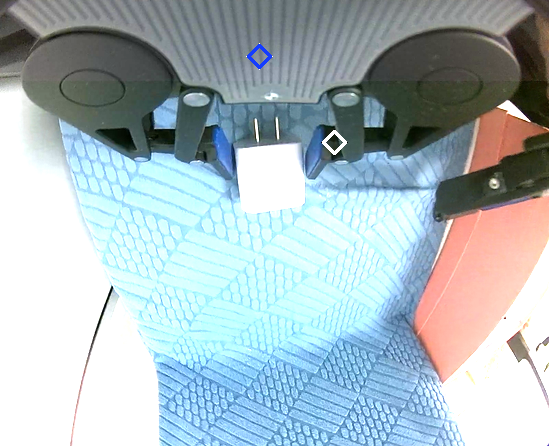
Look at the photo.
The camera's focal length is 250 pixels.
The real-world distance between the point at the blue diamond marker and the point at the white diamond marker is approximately 5.3 cm.
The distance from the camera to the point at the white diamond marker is 8.7 cm.
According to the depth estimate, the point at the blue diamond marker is 4.2 cm from the camera.
